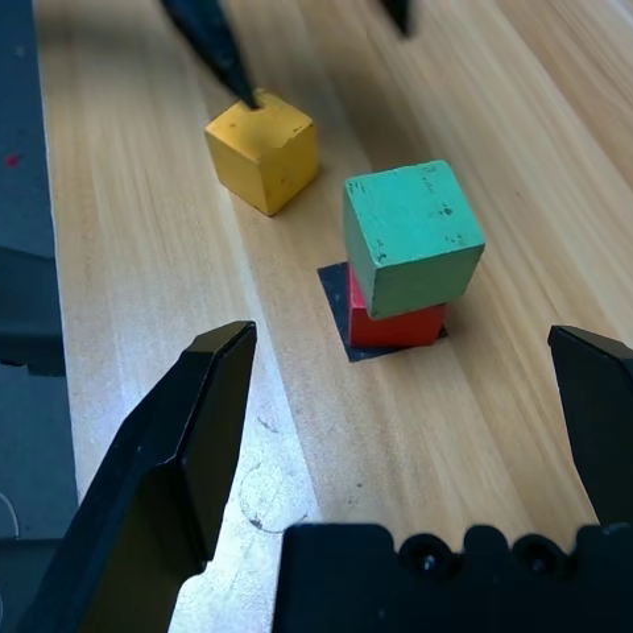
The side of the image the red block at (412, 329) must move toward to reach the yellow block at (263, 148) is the left.
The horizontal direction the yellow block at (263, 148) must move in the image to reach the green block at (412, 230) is right.
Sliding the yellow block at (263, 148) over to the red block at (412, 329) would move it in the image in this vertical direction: down.
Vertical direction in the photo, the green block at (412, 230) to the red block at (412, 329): down.
